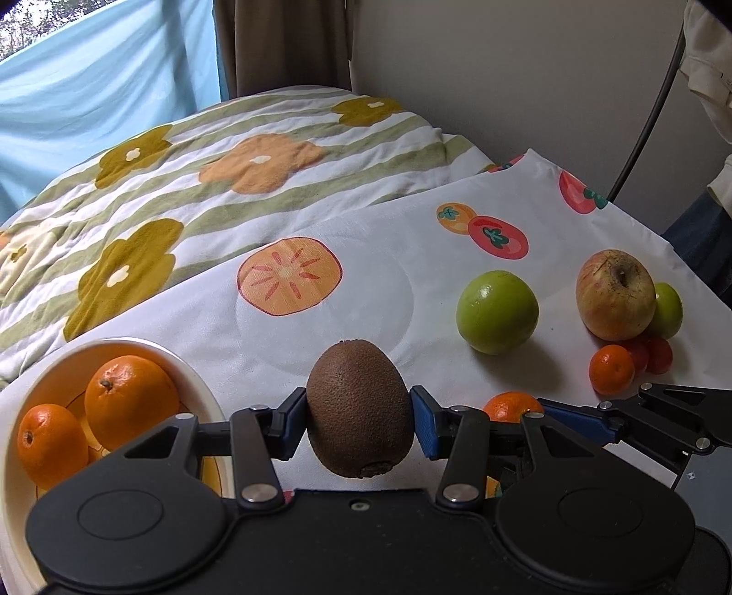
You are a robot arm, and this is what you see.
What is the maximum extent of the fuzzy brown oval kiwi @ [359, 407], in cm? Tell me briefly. Roughly 6.0 centimetres at its longest.
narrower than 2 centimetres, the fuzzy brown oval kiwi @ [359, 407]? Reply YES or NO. NO
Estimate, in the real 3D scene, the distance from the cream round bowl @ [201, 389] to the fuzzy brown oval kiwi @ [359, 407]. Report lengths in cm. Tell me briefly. Around 9.5 centimetres.
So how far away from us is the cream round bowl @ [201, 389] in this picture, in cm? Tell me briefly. Maybe 16.8 centimetres.
